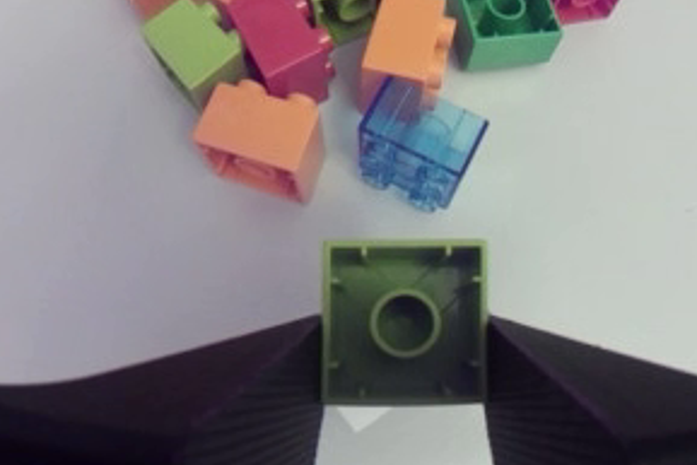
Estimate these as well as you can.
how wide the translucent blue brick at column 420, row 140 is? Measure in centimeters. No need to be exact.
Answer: around 3 cm
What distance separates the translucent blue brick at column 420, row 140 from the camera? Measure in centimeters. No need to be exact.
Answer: around 15 cm
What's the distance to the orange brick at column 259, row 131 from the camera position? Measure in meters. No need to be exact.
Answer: around 0.14 m
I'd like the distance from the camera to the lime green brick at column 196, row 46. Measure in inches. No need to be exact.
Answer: around 6 in
